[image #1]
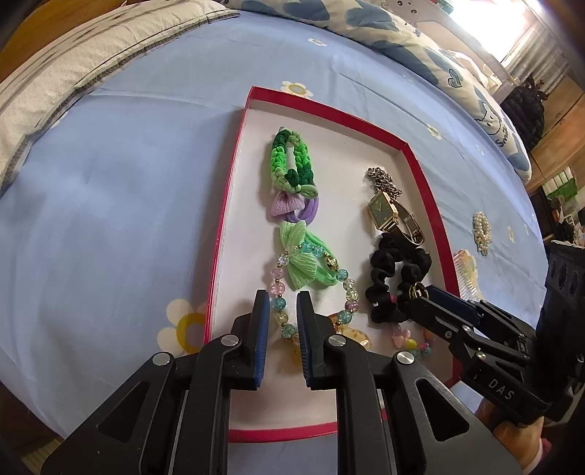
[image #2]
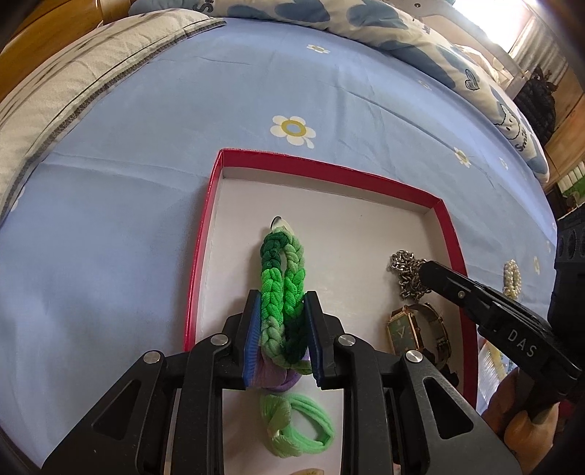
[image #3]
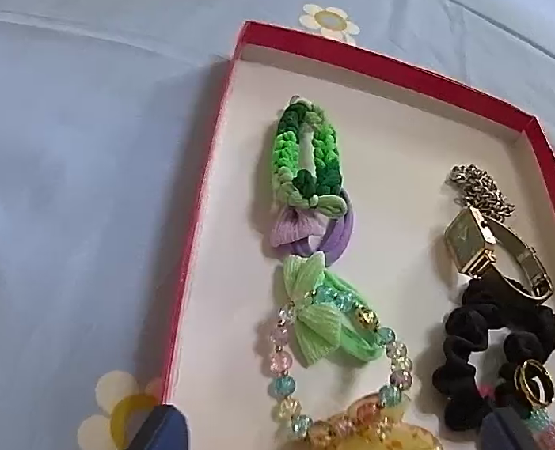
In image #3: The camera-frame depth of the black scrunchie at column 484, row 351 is 8 inches.
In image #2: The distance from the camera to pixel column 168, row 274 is 5 inches.
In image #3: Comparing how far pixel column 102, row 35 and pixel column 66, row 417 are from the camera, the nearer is pixel column 66, row 417.
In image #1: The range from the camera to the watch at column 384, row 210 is 7 inches.
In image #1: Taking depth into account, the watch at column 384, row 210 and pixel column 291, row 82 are 9 inches apart.
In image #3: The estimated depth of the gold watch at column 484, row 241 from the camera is 9 inches.
